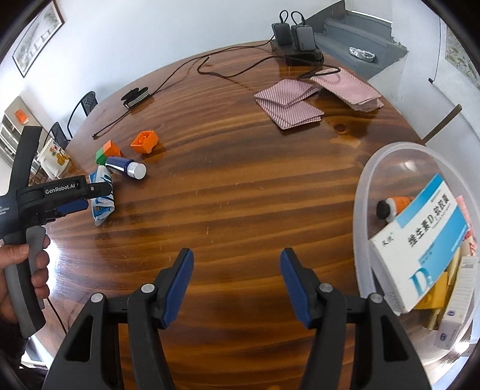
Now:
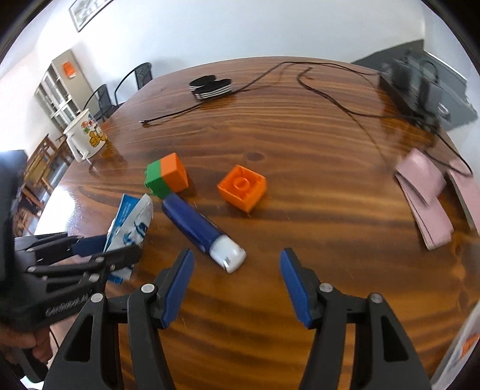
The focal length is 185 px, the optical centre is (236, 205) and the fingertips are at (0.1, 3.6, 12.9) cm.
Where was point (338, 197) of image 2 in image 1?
[203, 127]
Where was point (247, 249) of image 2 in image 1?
[148, 168]
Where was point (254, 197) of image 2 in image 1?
[150, 143]
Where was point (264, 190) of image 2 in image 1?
[156, 139]
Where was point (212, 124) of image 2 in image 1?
[135, 120]
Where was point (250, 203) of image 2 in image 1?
[148, 147]
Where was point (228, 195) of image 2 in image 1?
[136, 147]
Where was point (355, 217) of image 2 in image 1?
[214, 132]
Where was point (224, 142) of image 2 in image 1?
[141, 127]
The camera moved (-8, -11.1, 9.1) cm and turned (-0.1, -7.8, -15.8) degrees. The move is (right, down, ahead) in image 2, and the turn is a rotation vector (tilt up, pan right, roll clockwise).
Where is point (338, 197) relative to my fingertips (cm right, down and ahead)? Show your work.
Match in image 1: (203, 127)
Lens distortion: too large to triangulate
Depth: about 16.0 cm
Right of the camera: about 9.9 cm
Down from the camera: about -0.7 cm
From the fingertips = (right, down, depth) - fingertips = (9.9, -0.7, 16.0) - (0.1, 3.6, 12.9) = (9.8, -4.3, 3.1) cm
Between the fingers? no
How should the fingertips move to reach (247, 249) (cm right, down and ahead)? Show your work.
Match in image 1: (148, 168)
Lens distortion: too large to triangulate
Depth: about 15.3 cm
Right of the camera = (x - centre x) * depth / focal length = (247 - 236) * 15.3 / 185 = 0.9 cm
Down from the camera = (y - centre y) * depth / focal length = (249 - 205) * 15.3 / 185 = 3.6 cm
From the fingertips = (right, down, depth) - fingertips = (0.9, 3.6, 15.3) - (0.1, 3.6, 12.9) = (0.8, 0.0, 2.4) cm
Between the fingers? no
